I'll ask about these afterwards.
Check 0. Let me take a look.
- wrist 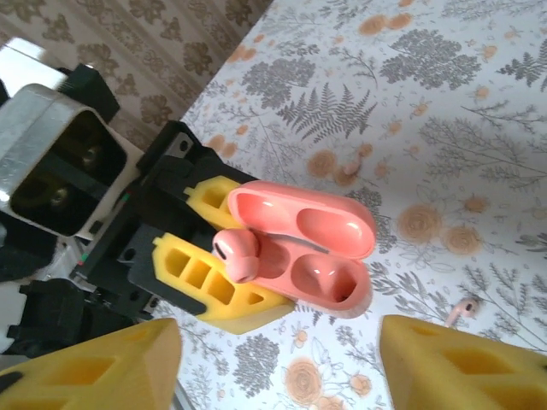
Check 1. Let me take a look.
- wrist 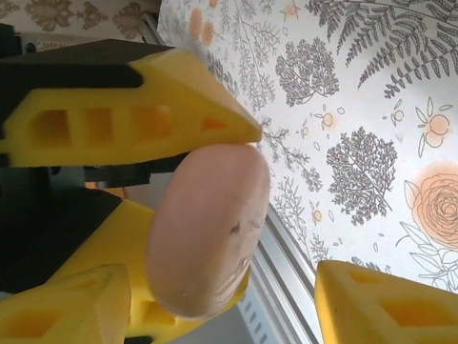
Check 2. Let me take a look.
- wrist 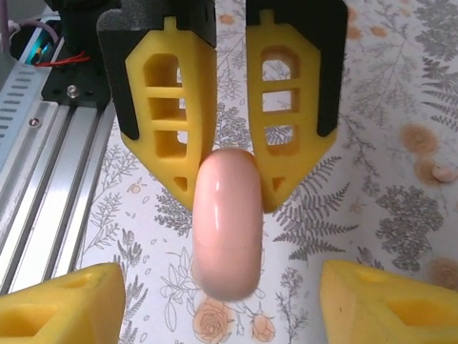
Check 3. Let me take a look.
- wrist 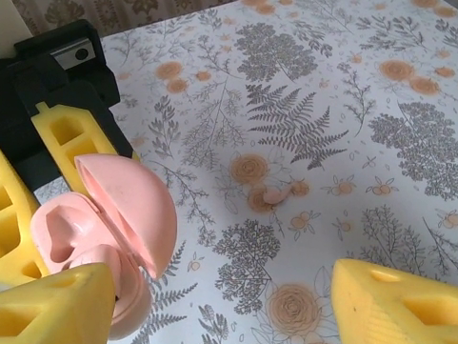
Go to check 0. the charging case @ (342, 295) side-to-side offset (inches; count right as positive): 1
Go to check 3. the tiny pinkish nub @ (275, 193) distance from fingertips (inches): 11
